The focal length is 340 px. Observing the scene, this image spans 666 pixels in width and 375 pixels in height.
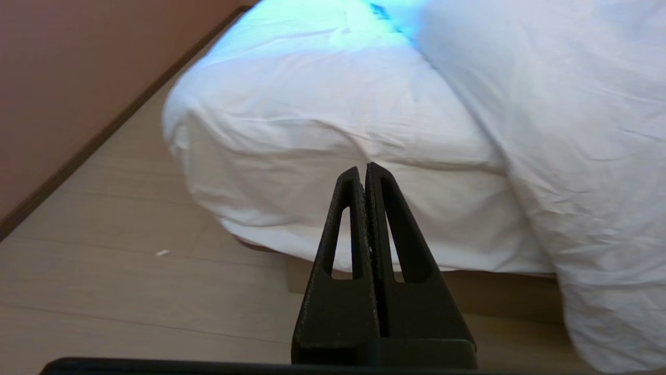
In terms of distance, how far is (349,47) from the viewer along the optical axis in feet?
1.970

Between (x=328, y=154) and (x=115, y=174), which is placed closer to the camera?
(x=328, y=154)

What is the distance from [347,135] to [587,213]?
0.317 metres

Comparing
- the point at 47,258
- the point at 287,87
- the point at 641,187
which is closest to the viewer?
the point at 641,187

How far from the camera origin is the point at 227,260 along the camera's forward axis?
3.084 feet

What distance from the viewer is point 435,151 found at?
0.465 meters

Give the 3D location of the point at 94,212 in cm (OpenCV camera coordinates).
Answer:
(-75.9, 7.0, 106.0)

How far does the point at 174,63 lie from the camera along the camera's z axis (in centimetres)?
173.6

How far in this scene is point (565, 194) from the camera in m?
0.414

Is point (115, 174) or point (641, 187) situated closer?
point (641, 187)

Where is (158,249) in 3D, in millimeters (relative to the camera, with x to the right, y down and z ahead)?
(-504, 171, 964)

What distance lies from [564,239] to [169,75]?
5.968ft

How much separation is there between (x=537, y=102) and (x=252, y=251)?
784mm

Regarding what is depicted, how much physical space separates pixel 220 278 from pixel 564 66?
857mm

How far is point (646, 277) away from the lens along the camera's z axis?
1.307 ft

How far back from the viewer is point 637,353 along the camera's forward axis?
1.437 feet

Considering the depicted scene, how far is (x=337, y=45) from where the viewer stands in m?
0.612

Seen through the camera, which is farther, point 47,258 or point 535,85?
point 47,258

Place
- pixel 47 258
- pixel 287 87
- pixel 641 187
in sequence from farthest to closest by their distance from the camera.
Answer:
pixel 47 258, pixel 287 87, pixel 641 187

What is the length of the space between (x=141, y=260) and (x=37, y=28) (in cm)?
78.9

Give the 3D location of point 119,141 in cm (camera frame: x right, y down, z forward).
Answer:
(-84.1, -19.0, 131.8)

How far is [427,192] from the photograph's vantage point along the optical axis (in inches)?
19.80

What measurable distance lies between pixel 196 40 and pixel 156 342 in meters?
1.701
